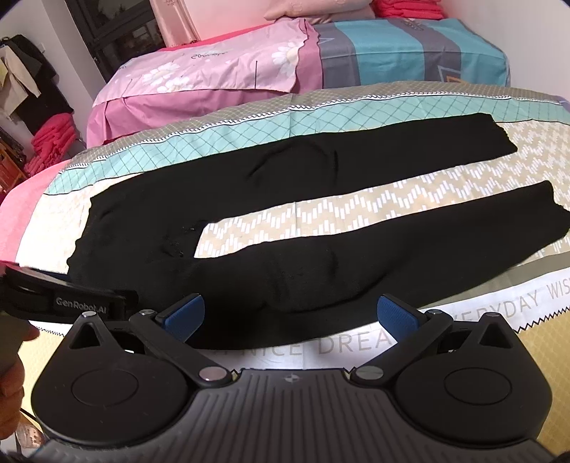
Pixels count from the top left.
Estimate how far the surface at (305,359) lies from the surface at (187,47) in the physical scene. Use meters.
1.423 meters
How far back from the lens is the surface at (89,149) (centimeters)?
59.3 centimeters
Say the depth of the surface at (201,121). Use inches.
19.5 inches
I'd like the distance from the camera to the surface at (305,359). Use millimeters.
227 millimeters
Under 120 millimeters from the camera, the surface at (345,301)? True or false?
false
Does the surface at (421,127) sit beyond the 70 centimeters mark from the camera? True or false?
false
